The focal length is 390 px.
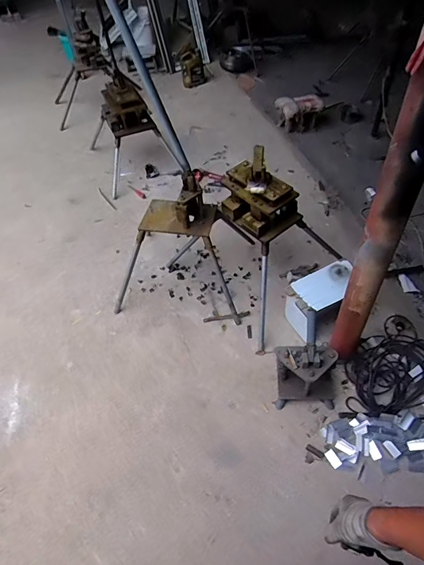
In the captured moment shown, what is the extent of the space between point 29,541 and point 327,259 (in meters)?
1.71

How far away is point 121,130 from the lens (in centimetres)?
248.9

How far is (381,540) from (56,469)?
4.206 ft

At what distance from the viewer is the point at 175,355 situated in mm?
1740

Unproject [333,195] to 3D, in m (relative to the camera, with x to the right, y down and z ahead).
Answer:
(0.750, -0.532, 2.328)

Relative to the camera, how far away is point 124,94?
2344 mm

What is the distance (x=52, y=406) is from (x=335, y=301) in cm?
123.2

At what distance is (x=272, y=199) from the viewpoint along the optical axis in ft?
5.01

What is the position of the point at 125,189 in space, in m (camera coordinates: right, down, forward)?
(-0.538, -0.590, 2.530)

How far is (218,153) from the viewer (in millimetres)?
2793

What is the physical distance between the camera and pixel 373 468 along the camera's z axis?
1351 millimetres

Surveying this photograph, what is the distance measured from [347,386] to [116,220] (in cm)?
161.0

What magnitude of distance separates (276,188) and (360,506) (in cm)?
119.8

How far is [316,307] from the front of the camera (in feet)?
5.11

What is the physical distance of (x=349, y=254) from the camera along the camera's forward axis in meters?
2.12

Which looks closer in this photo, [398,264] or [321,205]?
[398,264]

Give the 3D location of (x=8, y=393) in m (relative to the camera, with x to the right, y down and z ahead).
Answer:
(-0.852, 0.473, 1.687)

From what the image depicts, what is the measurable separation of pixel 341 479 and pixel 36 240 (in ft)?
6.39

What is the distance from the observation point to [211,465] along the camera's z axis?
1.42 metres

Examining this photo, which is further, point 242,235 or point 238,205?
point 242,235

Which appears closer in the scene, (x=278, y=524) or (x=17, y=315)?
(x=278, y=524)

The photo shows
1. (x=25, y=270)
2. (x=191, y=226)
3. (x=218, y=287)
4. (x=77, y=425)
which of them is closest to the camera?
(x=77, y=425)

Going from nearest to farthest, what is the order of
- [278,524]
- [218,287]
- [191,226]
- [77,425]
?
[278,524], [77,425], [191,226], [218,287]
